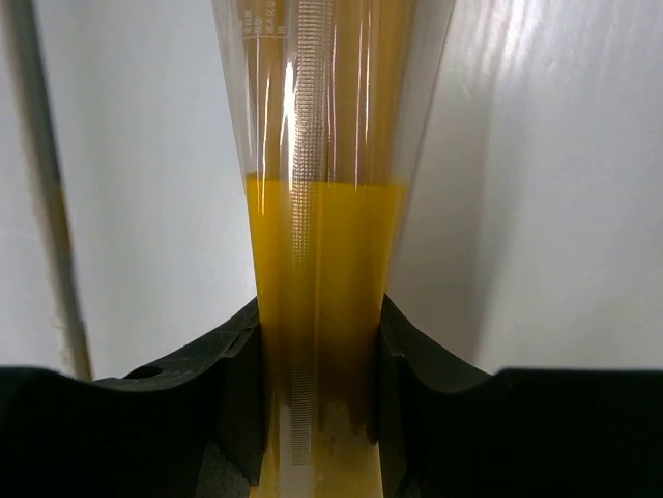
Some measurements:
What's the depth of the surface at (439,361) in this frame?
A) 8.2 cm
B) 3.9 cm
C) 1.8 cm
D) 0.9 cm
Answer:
A
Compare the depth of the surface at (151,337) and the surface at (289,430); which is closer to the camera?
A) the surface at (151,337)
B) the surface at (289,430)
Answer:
B
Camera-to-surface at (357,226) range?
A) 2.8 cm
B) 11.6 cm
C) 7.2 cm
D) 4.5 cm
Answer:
B
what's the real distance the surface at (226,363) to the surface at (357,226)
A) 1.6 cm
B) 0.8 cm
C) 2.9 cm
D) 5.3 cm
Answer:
D
